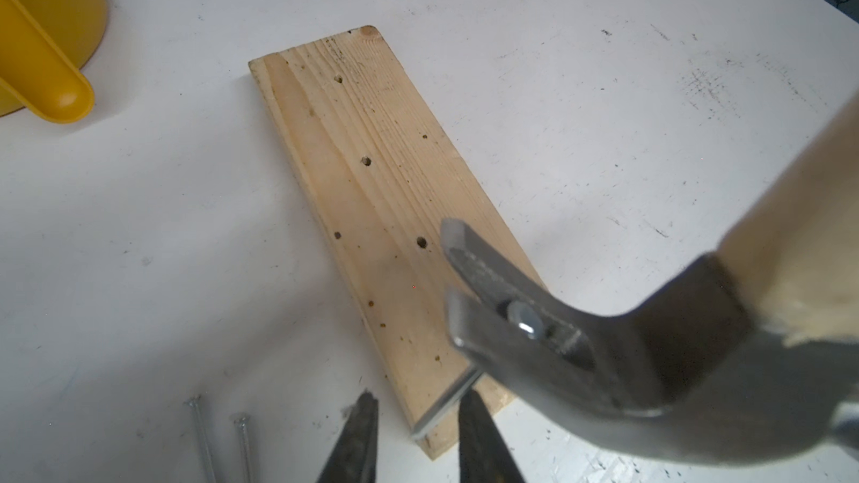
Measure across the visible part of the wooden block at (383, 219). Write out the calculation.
Real span ~ 7.8 cm
Edges: (329, 244), (474, 178)
Span in pixels = sqrt((474 - 329)**2 + (244 - 178)**2) = 159 px
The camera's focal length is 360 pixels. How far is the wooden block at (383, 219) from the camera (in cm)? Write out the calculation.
Depth = focal length * real span / span in pixels = 360 * 7.8 / 159 = 17.7 cm
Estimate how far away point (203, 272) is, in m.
0.187
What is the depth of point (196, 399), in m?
0.163
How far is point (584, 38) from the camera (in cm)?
30.9
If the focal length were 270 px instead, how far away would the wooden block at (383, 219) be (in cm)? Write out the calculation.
Depth = focal length * real span / span in pixels = 270 * 7.8 / 159 = 13.2 cm
